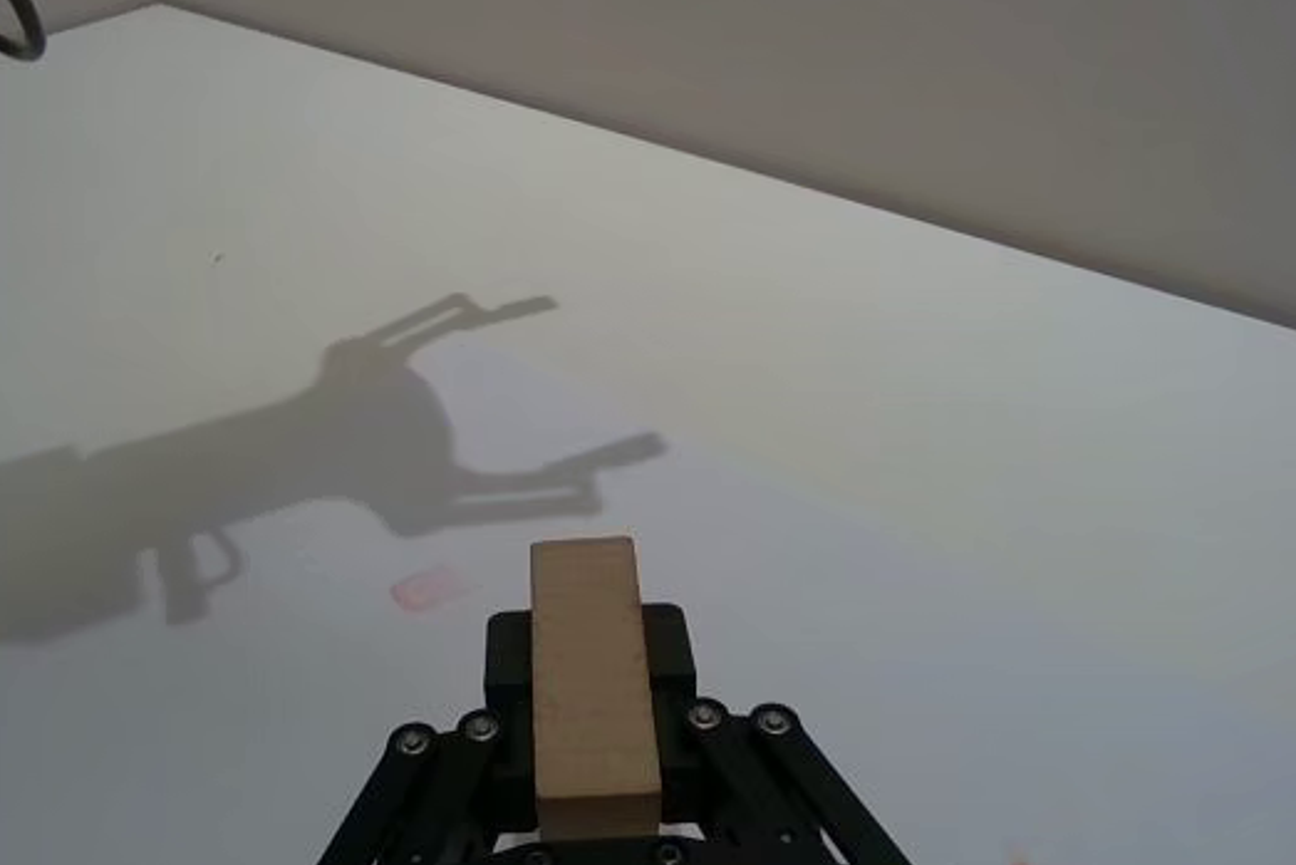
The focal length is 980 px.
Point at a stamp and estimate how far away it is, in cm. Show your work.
Location: (588, 658)
Endpoints: (531, 692), (650, 685)
Size in pixels = √((650 - 531)² + (692 - 685)²) = 119 px
True size ≈ 1.8 cm
Distance from the camera = focal length × true size / size in pixels = 980 × 1.8 / 119 = 14.8 cm
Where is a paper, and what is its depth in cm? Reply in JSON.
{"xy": [811, 514], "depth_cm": 27.8}
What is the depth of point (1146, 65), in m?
0.34
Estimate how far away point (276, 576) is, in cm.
26.2
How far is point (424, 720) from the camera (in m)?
0.23
